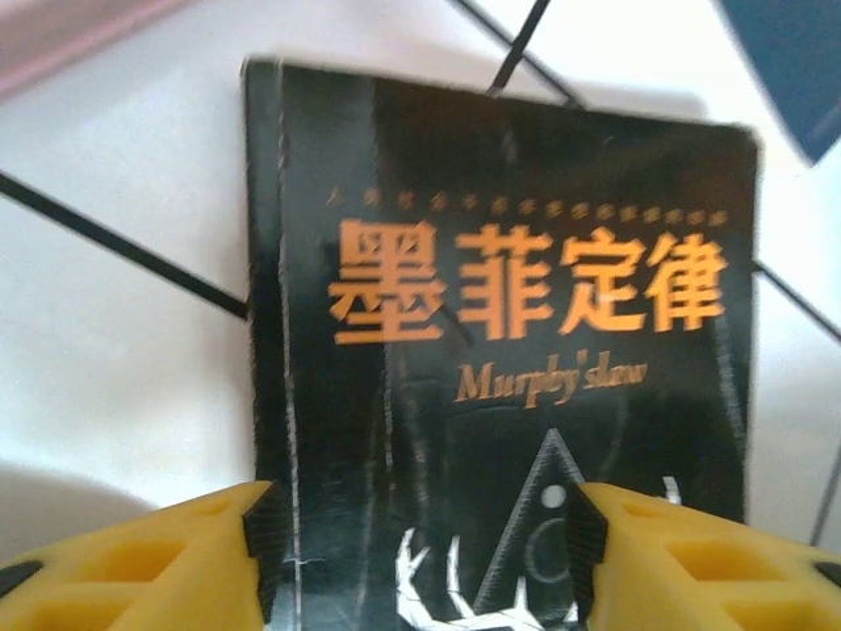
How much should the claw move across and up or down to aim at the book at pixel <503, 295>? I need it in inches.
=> 0.8 inches to the right and 0.8 inches up
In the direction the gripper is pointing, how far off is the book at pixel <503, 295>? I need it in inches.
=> 1.9 inches
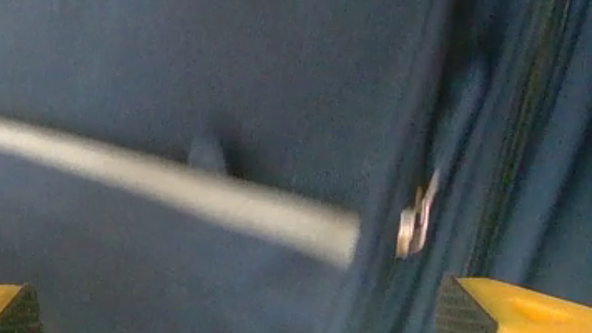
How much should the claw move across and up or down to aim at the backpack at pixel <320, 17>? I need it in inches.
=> 0.9 inches to the right and 0.2 inches up
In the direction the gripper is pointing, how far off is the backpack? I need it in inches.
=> 3.9 inches
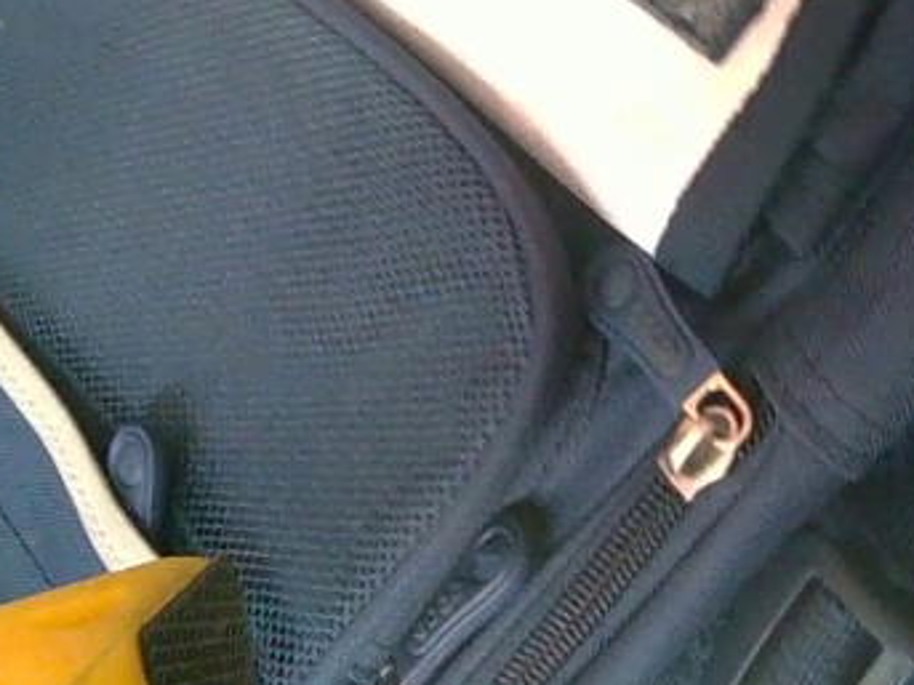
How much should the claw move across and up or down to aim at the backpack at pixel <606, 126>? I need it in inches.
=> 0.1 inches to the left and 0.5 inches up
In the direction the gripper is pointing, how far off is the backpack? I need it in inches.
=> 3.3 inches
